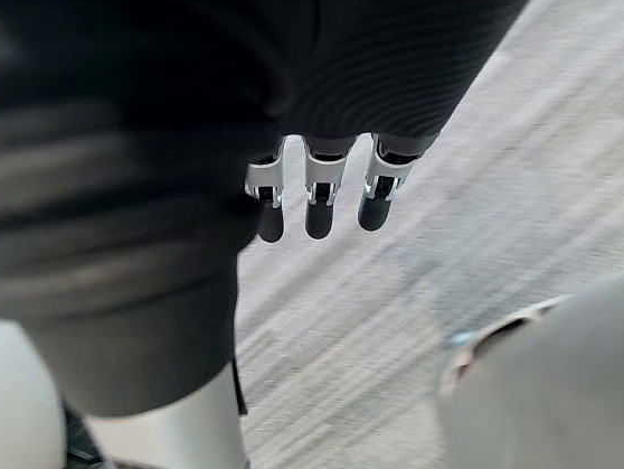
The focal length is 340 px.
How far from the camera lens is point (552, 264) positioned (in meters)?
0.488

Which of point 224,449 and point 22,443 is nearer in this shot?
point 224,449

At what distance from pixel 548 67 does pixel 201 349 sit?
25.54 inches

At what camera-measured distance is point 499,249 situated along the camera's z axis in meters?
0.518

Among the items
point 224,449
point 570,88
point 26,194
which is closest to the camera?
point 26,194

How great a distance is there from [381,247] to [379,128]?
0.530 meters

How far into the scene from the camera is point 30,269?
0.046m

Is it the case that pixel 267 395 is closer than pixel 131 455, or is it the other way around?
pixel 131 455

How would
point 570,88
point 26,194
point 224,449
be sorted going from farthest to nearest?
point 570,88 > point 224,449 > point 26,194

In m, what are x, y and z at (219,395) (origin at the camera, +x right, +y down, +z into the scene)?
(-0.018, 0.031, 0.063)

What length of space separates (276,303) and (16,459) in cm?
50.7

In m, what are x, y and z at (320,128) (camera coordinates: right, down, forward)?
(0.002, -0.023, 0.074)

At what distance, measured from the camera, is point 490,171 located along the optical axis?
1.764ft

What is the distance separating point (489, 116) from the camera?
548 millimetres

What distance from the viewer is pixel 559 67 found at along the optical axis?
0.516 m

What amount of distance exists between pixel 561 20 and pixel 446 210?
31.8cm

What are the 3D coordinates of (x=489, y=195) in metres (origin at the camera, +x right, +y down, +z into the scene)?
(0.271, -0.059, 0.534)

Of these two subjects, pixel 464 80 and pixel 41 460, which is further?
pixel 41 460

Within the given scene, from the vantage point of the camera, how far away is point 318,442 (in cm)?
60.0

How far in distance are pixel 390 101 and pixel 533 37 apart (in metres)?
0.627

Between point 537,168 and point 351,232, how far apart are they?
29.3 centimetres

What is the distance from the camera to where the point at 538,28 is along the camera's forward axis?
0.535 metres

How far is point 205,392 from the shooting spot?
0.199ft
